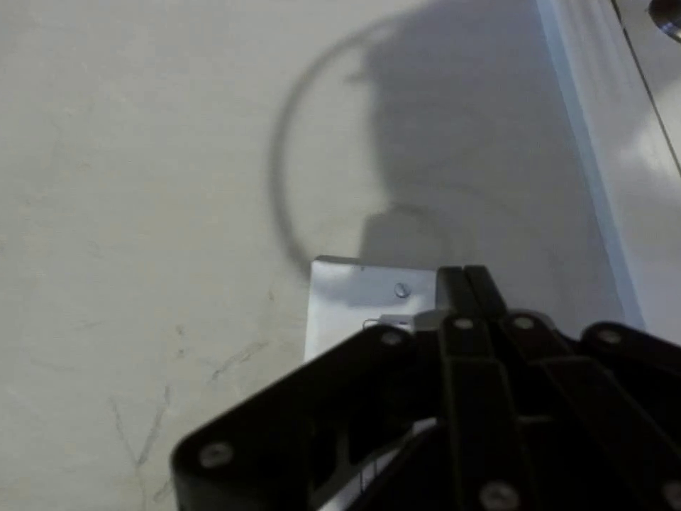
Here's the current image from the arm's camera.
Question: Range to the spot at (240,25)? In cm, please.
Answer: 31.1 centimetres

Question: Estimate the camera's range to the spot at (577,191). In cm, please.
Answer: 27.6 centimetres

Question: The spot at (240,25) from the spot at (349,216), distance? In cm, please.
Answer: 14.6 centimetres

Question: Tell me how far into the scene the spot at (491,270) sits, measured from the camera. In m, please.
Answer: 0.243 metres

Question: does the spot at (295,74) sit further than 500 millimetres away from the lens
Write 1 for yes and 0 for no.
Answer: 0

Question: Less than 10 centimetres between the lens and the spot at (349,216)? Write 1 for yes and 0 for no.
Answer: 0

